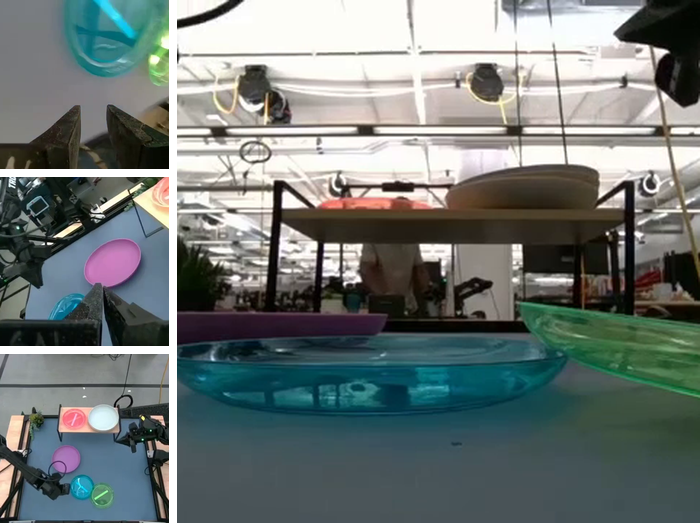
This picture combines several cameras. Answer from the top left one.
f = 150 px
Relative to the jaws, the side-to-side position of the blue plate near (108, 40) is 26 mm to the right.
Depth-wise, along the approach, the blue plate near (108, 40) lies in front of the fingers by 101 mm.
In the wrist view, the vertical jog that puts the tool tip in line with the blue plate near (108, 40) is 45 mm up.
